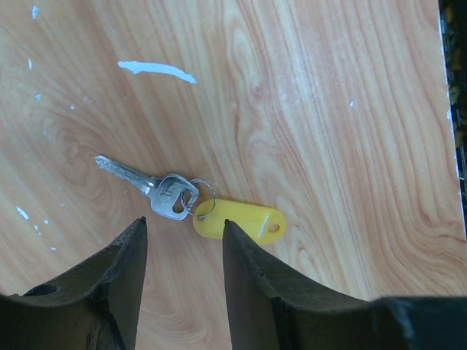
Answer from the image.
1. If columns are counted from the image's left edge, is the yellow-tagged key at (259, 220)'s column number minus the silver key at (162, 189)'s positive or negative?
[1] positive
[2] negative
[1]
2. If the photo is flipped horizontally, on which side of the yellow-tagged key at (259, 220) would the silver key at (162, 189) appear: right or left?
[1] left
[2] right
[2]
